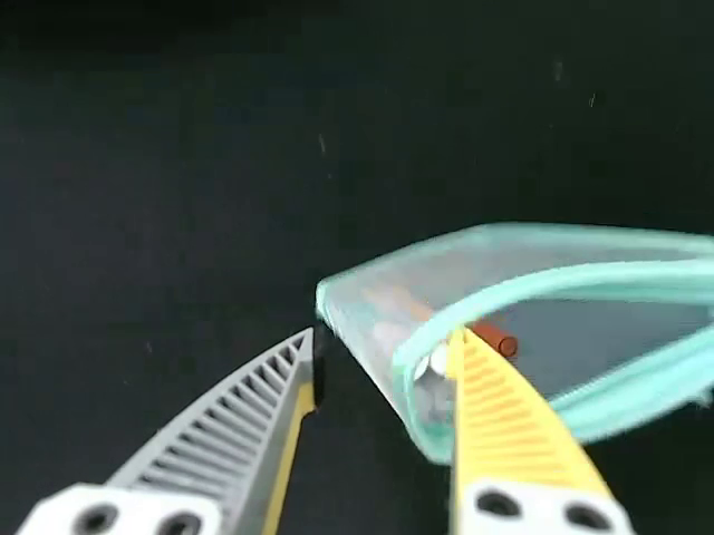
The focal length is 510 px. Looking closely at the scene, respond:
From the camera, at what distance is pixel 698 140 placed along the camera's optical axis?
37.2cm

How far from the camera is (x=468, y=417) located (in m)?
0.096

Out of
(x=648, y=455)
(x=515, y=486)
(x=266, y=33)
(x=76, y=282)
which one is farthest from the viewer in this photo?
(x=266, y=33)

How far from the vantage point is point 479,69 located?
1.317 ft

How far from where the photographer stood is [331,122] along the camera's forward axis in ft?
1.290

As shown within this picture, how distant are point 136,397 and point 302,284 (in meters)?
0.130

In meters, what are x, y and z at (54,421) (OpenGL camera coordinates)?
(-0.187, -0.104, -0.328)

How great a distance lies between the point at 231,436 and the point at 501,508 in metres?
0.045

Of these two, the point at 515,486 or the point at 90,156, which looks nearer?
the point at 515,486

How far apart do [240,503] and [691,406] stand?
1.088ft

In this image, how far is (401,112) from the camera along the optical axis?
15.48 inches

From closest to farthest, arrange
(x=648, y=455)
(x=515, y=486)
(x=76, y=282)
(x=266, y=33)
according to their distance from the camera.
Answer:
1. (x=515, y=486)
2. (x=648, y=455)
3. (x=76, y=282)
4. (x=266, y=33)

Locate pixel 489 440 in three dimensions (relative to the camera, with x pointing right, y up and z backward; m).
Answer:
(0.025, -0.032, -0.089)

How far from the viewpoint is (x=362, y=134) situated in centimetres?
38.8

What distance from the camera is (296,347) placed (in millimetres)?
123

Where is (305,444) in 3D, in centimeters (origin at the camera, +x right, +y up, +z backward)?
(-2.5, -11.4, -31.5)

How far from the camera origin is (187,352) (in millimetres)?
339

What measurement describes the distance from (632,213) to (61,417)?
40.7cm

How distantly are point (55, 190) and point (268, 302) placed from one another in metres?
0.189

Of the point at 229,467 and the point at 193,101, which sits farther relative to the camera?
the point at 193,101

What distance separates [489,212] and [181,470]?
0.316 meters

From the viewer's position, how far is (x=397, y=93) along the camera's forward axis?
39.9 centimetres

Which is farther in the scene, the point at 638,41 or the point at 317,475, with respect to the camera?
the point at 638,41
